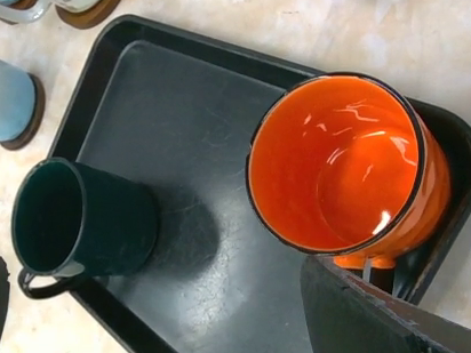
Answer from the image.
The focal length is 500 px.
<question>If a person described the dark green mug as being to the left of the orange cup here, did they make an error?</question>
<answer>no</answer>
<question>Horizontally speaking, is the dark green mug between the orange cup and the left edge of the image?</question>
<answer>yes</answer>
